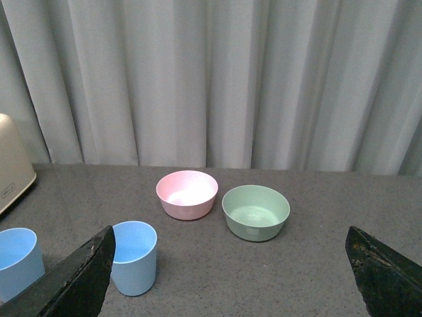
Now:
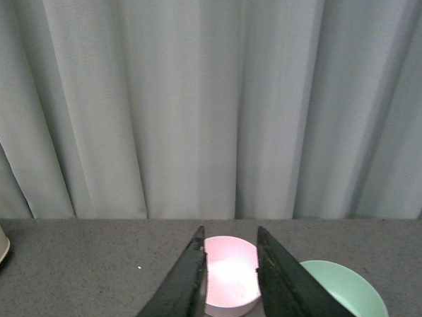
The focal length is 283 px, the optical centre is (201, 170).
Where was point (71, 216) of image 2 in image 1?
[80, 161]
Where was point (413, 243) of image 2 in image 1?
[336, 185]
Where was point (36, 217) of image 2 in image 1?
[54, 162]
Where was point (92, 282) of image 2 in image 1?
[94, 199]
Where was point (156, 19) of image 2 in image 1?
[144, 11]
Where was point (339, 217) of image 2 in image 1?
[287, 169]
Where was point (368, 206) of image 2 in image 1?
[312, 162]
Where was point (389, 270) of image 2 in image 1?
[311, 199]
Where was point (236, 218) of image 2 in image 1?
[207, 166]
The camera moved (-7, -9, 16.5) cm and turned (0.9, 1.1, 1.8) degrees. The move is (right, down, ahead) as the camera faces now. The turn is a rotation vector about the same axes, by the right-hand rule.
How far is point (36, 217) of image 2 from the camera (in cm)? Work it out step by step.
Same point in image 1: (54, 162)
Lens distortion: small
Corrected for the turn = (54, 162) rotated by (-0.9, -1.1, -1.8) degrees = (47, 171)
Shift in y = 171 - 217 = -46 px
Pixels from centre = 171 - 170 = 1 px
Depth = (focal length · move down - pixels from centre · move ahead) / shift = (283 · (-9) - 1 · 16.5) / (-46) = (-2547 - 16.5) / (-46) = -2563.5 / (-46) = 55.7 cm
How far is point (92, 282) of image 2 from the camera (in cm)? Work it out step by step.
Same point in image 1: (94, 199)
Lens distortion: small
Corrected for the turn = (94, 199) rotated by (-0.9, -1.1, -1.8) degrees = (89, 207)
Shift in y = 207 - 282 = -75 px
Pixels from centre = 207 - 170 = 37 px
Depth = (focal length · move down - pixels from centre · move ahead) / shift = (283 · (-9) - 37 · 16.5) / (-75) = (-2547 - 610.5) / (-75) = -3157.5 / (-75) = 42.1 cm
